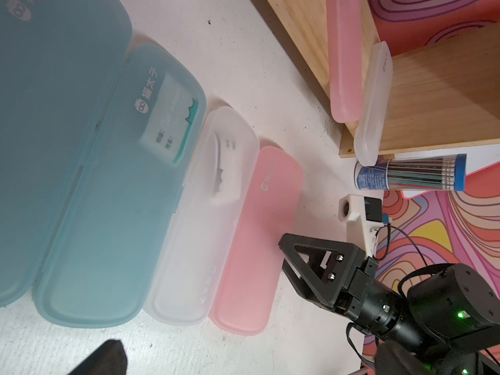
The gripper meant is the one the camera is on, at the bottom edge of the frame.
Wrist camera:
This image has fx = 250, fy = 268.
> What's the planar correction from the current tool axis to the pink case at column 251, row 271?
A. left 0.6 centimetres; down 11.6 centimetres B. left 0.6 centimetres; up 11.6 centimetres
A. left 0.6 centimetres; down 11.6 centimetres
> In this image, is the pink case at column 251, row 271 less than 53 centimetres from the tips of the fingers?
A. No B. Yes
B. Yes
